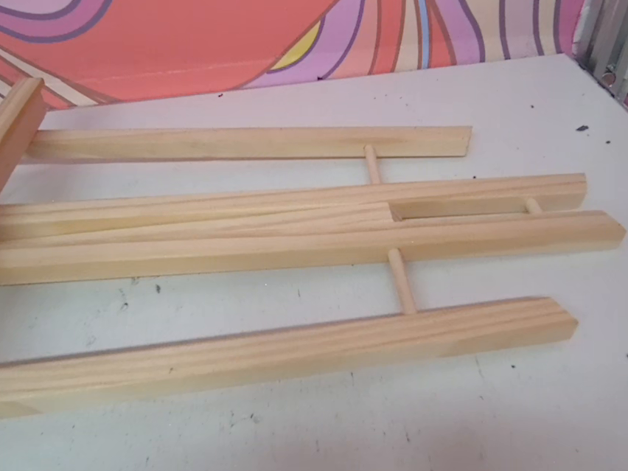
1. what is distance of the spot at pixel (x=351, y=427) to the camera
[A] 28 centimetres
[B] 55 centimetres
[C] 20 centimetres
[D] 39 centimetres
[C] 20 centimetres
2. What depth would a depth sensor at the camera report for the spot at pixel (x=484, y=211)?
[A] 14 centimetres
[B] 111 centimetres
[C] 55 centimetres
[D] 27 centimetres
[D] 27 centimetres
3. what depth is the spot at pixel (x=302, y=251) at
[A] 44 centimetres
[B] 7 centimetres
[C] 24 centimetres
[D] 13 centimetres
[C] 24 centimetres
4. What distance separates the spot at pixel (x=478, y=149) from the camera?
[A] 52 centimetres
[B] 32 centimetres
[B] 32 centimetres
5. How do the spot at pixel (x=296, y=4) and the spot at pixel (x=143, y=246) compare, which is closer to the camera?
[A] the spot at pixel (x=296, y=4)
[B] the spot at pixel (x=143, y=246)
[B] the spot at pixel (x=143, y=246)
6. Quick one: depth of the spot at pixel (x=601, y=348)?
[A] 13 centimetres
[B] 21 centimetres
[B] 21 centimetres
